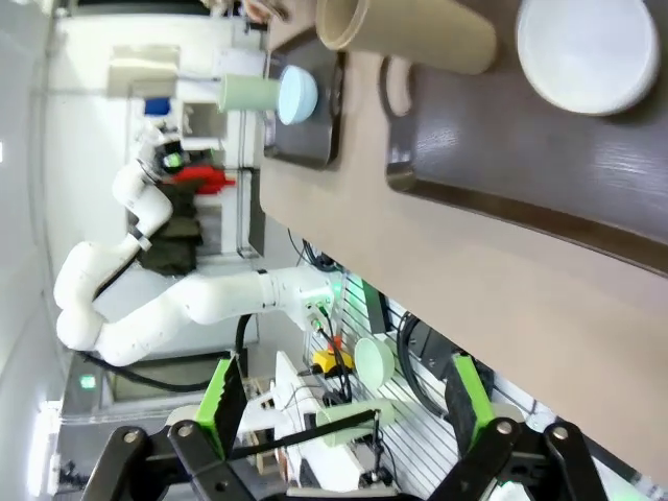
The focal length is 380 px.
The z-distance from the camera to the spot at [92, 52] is 3020 mm.
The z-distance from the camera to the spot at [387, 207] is 532 mm.
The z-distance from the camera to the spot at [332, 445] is 737 mm.
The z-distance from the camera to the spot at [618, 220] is 238 mm.
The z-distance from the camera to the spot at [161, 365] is 4466 mm.
